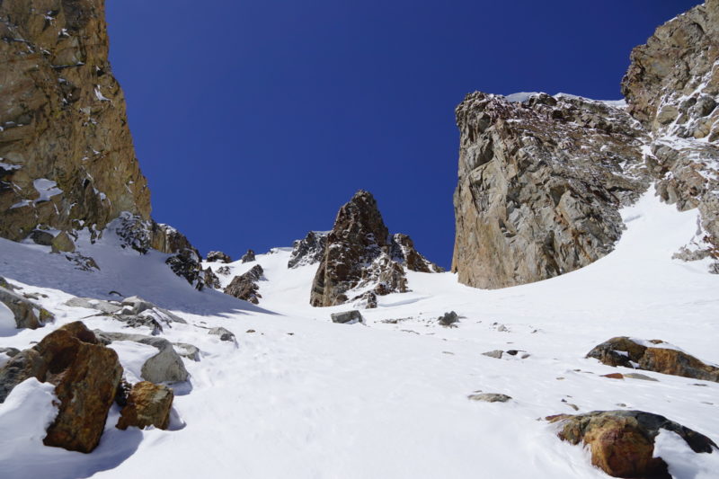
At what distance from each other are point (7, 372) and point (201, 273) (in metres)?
25.9

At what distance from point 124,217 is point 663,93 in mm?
57145

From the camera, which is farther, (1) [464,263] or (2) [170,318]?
(1) [464,263]

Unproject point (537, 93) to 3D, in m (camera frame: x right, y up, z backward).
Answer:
(25.61, 21.00, -51.72)

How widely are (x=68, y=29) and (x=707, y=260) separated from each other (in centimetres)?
4437

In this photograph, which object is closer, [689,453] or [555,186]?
[689,453]

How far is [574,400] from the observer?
6.44 metres

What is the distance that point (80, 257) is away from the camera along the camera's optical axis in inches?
774

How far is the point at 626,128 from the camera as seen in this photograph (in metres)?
43.6

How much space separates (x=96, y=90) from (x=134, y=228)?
11.0 metres

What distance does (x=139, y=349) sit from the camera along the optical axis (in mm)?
5996

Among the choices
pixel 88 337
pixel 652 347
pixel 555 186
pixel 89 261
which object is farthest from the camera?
pixel 555 186

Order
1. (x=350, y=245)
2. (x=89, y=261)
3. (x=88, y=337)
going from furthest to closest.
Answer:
(x=350, y=245), (x=89, y=261), (x=88, y=337)

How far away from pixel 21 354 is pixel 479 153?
1953 inches

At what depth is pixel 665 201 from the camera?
32.2 m

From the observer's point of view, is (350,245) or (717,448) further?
(350,245)

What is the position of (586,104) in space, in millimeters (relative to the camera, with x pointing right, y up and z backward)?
(30580, 18166, -48312)

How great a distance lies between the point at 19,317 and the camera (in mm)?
6258

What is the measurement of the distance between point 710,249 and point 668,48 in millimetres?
34509

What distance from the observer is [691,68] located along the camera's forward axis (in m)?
38.5

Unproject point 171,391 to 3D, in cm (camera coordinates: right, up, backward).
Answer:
(-254, -205, -484)

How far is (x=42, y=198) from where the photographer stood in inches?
809

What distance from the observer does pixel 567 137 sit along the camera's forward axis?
43031 mm
